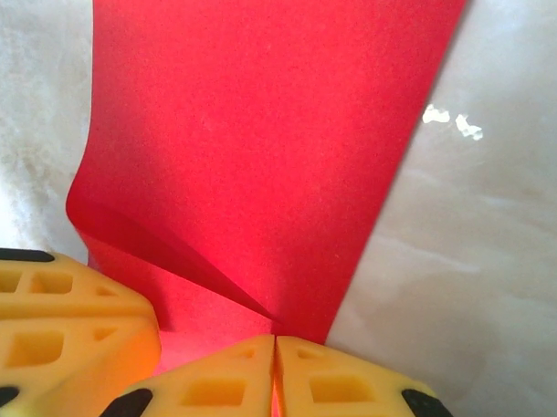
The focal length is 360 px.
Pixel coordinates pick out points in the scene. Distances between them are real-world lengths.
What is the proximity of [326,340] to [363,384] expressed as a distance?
16 millimetres

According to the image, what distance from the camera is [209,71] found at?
0.081 meters

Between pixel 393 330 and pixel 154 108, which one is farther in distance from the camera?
pixel 154 108

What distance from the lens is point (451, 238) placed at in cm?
6.1

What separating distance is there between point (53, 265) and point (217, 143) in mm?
65

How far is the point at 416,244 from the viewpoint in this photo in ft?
0.212

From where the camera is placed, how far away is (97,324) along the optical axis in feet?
0.297

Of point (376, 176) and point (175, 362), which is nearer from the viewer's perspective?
point (376, 176)

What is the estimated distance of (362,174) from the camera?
0.221ft

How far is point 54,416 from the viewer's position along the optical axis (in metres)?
0.072

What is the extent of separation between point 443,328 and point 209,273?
5.9 centimetres

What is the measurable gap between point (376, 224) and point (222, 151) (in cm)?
3.9

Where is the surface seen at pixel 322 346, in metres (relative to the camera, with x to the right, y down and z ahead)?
(0.010, 0.031, 0.081)

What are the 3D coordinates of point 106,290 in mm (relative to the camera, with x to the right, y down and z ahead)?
(-50, 24, 104)

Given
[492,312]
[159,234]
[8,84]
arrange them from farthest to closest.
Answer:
1. [8,84]
2. [159,234]
3. [492,312]

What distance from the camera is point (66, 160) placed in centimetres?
12.6

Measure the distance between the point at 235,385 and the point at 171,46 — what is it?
77 mm

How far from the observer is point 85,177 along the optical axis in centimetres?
12.0

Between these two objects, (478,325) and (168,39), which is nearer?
(478,325)

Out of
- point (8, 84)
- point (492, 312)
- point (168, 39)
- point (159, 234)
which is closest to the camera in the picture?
point (492, 312)

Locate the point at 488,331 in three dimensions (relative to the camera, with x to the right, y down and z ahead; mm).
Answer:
(36, 21, 61)

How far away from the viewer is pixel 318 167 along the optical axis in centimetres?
7.2
